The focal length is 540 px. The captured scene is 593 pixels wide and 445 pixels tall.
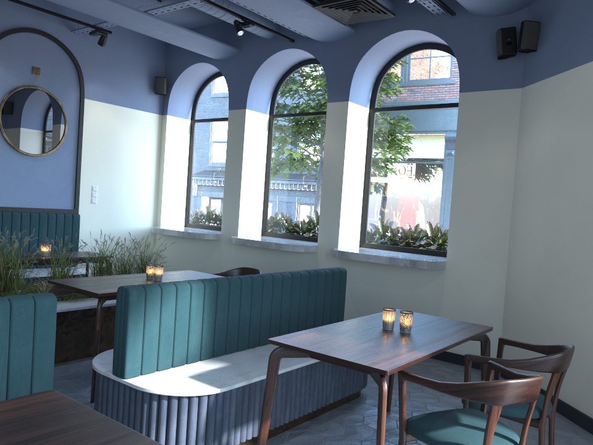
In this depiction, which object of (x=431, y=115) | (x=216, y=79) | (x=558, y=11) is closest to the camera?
(x=558, y=11)

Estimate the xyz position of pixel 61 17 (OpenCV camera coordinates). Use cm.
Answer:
(-275, -239, 633)

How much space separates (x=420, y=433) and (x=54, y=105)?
6182mm

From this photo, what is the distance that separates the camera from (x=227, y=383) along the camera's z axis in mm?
2993

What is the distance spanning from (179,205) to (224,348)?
525cm

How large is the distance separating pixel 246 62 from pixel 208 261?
274 cm

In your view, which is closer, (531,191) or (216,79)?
(531,191)

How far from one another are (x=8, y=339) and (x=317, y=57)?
5.01 m

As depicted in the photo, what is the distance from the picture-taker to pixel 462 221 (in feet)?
17.7

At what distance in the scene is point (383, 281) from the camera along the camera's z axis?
19.4 ft

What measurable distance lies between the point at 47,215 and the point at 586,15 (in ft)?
20.2

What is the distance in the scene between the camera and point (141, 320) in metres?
2.98

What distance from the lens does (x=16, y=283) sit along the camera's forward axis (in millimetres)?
4572

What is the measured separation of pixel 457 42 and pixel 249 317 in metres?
3.57

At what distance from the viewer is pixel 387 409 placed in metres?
3.97

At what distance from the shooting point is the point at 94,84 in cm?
730

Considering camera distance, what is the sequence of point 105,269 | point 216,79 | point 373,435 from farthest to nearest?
point 216,79, point 105,269, point 373,435

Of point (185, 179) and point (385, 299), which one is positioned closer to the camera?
point (385, 299)

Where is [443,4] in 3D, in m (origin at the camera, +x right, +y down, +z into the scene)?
(1.40, -2.08, 5.22)

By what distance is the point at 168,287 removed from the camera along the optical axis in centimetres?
312

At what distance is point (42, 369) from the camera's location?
100 inches

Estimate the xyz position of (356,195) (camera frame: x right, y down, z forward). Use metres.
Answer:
(0.72, -0.32, 6.50)
